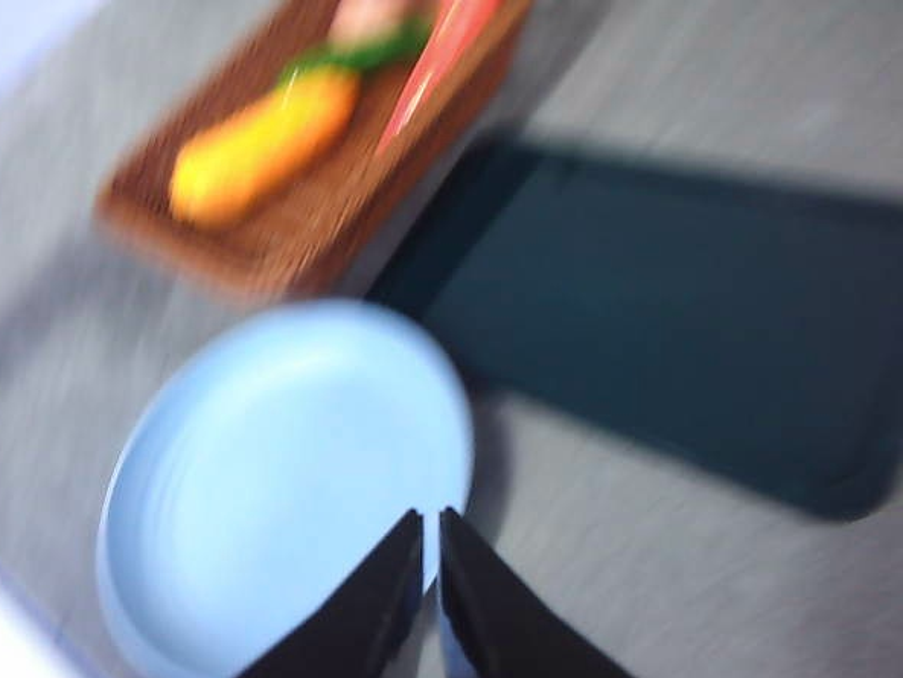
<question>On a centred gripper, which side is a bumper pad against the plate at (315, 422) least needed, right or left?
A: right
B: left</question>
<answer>A</answer>
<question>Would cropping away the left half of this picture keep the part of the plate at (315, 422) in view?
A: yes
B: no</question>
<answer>B</answer>
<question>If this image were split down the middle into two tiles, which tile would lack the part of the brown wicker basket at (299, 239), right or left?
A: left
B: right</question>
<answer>B</answer>
